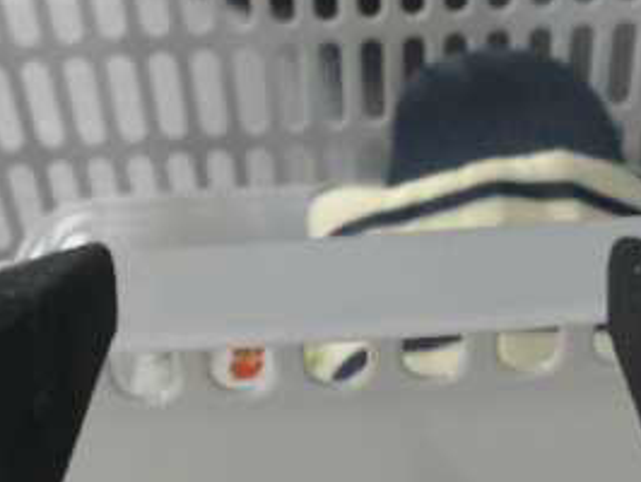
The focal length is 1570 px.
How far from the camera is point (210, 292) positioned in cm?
22.0

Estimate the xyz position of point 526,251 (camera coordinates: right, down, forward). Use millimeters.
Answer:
(29, 2, 224)

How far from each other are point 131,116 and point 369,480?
0.920ft

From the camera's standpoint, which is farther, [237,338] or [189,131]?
[189,131]

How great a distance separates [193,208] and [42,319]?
0.379 m

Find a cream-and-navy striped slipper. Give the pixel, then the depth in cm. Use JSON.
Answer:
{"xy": [487, 174], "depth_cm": 36.8}

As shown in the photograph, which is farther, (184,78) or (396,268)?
(184,78)

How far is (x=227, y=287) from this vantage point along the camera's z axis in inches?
8.70

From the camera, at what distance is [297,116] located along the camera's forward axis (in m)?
0.520

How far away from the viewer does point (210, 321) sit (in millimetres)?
216

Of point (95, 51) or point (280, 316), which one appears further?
point (95, 51)

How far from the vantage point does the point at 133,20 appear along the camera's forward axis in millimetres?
491

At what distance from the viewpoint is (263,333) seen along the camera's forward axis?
216 millimetres

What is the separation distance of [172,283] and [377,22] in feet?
0.915

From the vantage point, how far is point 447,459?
25.9 cm

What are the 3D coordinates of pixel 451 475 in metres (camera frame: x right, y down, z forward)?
(0.022, 0.039, 0.262)

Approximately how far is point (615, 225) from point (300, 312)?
48 mm

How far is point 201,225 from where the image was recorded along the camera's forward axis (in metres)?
0.508
